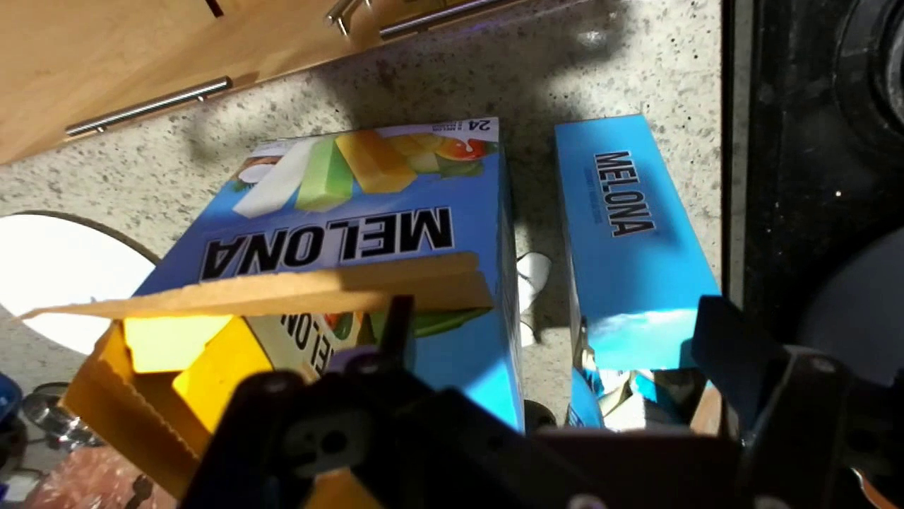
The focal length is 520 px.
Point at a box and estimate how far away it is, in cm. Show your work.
Location: (641, 274)
Opposite edges: (570, 273), (709, 266)
Size in the image = sqrt((709 - 570)**2 + (273 - 266)**2) = 139 px
Actual size ~ 6.7 cm
Distance = focal length * actual size / size in the image = 520 * 6.7 / 139 = 25.1 cm
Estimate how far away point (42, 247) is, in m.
0.542
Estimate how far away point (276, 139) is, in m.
0.442
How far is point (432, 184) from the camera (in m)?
0.341
